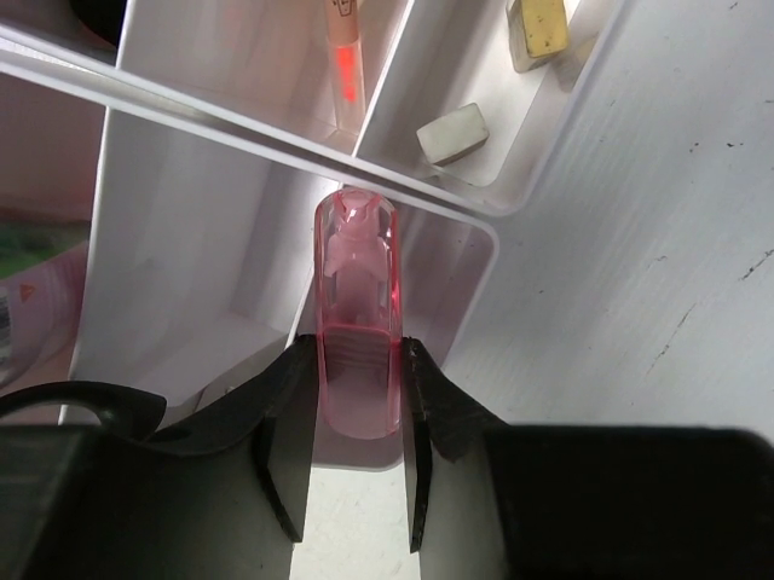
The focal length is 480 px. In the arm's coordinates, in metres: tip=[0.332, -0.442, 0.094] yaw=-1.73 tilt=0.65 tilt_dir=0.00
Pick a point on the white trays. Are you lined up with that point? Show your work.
White trays: at (485, 272)
Where the gripper would land if lowered vertically: (360, 347)
Offset right in the image ≈ 0.038 m
Offset up in the image ≈ 0.023 m
Image right, in the arm's axes = (cos(yaw), sin(yaw)) = (cos(-1.73), sin(-1.73)) = (-0.159, -0.987)
Image up, in the arm's axes = (-sin(yaw), cos(yaw)) = (0.987, -0.159)
Move = offset right × image right + offset up × image up = 0.038 × (-0.159, -0.987) + 0.023 × (0.987, -0.159) = (0.017, -0.041) m
Target = tip + move = (0.332, -0.442) + (0.017, -0.041) = (0.349, -0.483) m
Distance to move = √(0.017² + (-0.041)²) = 0.044 m
Lined up (within 0.02 m)? 0.044 ≥ 0.02, so no
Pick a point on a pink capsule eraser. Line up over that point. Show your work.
Pink capsule eraser: at (357, 302)
Where the gripper would land if lowered vertically: (360, 347)
Offset right in the image ≈ 0.002 m
Offset up in the image ≈ 0.019 m
Image right, in the arm's axes = (cos(yaw), sin(yaw)) = (cos(-1.73), sin(-1.73)) = (-0.159, -0.987)
Image up, in the arm's axes = (-sin(yaw), cos(yaw)) = (0.987, -0.159)
Move = offset right × image right + offset up × image up = 0.002 × (-0.159, -0.987) + 0.019 × (0.987, -0.159) = (0.018, -0.005) m
Target = tip + move = (0.332, -0.442) + (0.018, -0.005) = (0.350, -0.447) m
Distance to move = √(0.018² + (-0.005)²) = 0.019 m
Lined up before the move (within 0.02 m)? 0.019 < 0.02, so yes
